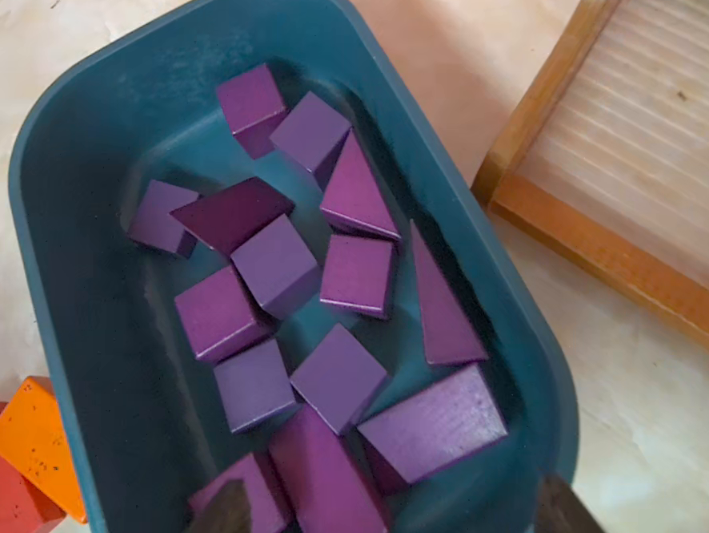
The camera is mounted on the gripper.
The side of the image the purple brick near (225, 218) must move toward to reach the purple cube near (342, 515) is the right.
For the purple cube near (342, 515) versus the shallow teal plastic bin near (123, 125) in the camera frame, the vertical direction is down.
For the shallow teal plastic bin near (123, 125) versus the purple brick near (225, 218) in the camera frame, the vertical direction is up.
